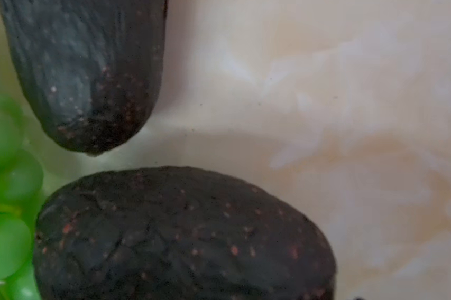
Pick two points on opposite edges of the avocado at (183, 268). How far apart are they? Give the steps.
Physical span ≈ 7.6 cm
Edges: (35, 277), (334, 259)
Span in pixels = sqrt((334 - 35)^2 + (277 - 259)^2) = 300 px
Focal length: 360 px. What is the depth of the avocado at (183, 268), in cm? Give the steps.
Distance = focal length * physical span / span in pixels = 360 * 7.6 / 300 = 9.1 cm
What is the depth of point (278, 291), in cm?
8.3
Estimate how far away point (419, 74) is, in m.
0.115
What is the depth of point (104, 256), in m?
0.085
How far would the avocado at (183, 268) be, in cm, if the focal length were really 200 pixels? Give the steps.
Distance = focal length * physical span / span in pixels = 200 * 7.6 / 300 = 5.1 cm
